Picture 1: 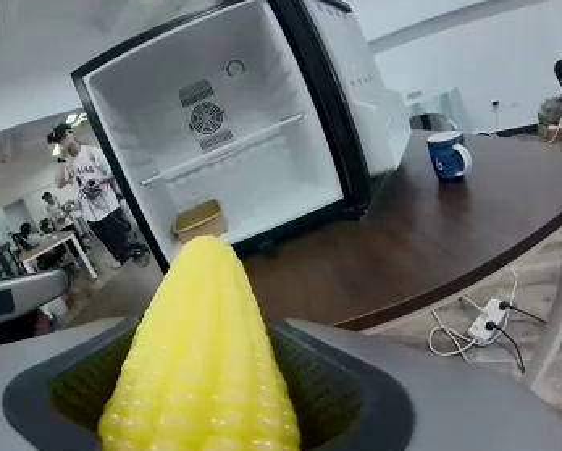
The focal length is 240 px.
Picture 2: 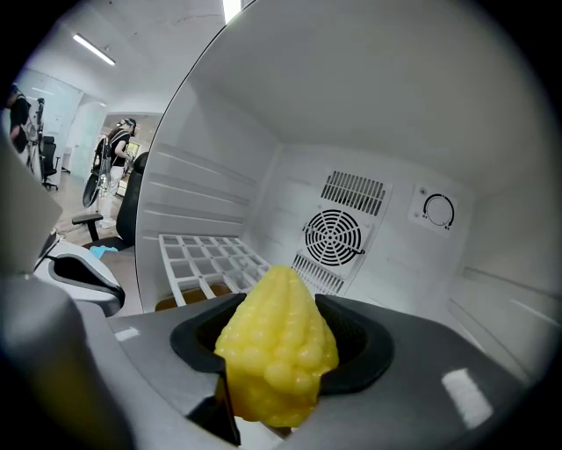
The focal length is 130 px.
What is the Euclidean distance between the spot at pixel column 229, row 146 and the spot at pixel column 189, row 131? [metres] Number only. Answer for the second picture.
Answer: 0.07
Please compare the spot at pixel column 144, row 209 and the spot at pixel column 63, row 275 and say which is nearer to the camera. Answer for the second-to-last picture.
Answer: spot at pixel column 63, row 275
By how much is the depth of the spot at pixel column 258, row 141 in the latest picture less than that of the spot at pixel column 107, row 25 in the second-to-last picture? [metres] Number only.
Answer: 1.85
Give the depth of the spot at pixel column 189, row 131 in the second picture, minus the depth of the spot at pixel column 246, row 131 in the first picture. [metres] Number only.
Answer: -0.48
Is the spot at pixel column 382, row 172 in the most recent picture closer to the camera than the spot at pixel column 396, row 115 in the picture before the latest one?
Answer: Yes
